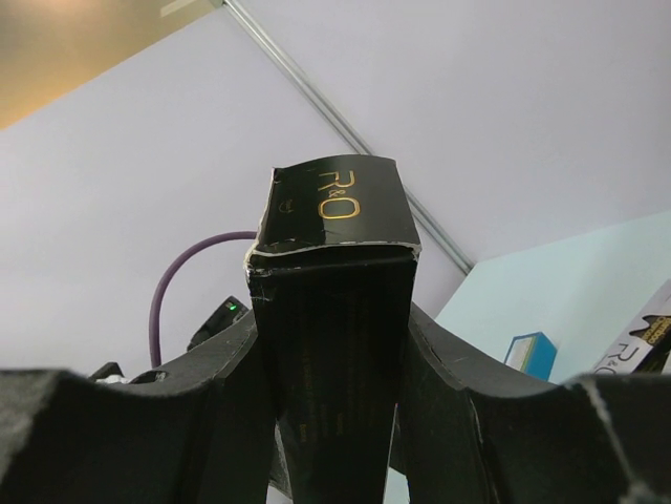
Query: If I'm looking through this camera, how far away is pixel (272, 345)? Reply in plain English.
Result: 10.1 cm, roughly.
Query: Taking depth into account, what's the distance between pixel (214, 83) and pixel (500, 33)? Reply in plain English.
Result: Just about 63.2 cm.
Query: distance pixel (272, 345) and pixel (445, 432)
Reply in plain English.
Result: About 5.0 cm.
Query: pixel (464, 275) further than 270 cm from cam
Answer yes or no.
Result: no
